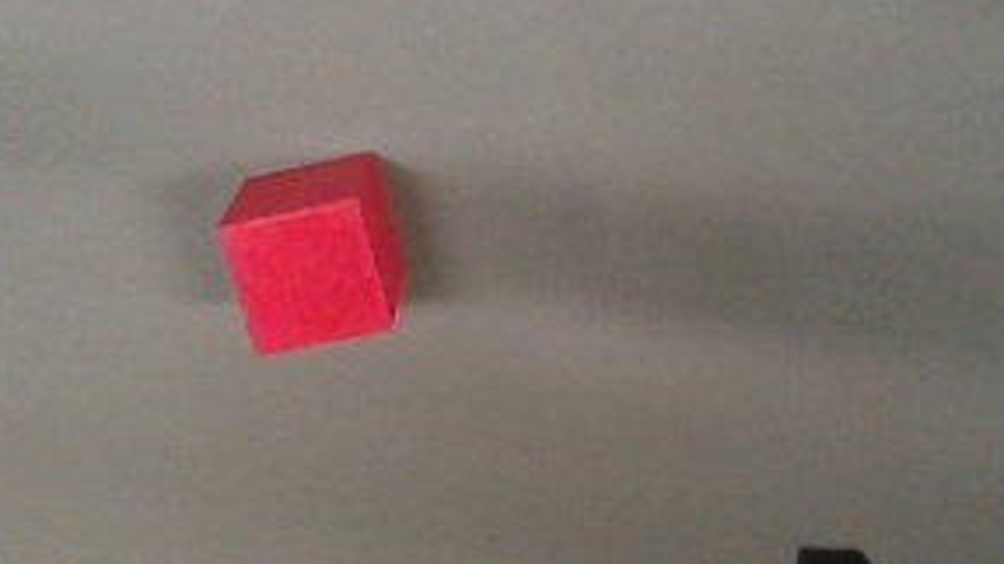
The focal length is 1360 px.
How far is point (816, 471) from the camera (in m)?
0.358
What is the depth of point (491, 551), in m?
0.370
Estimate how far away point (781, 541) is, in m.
0.364
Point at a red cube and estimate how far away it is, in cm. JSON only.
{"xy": [309, 253], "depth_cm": 31.2}
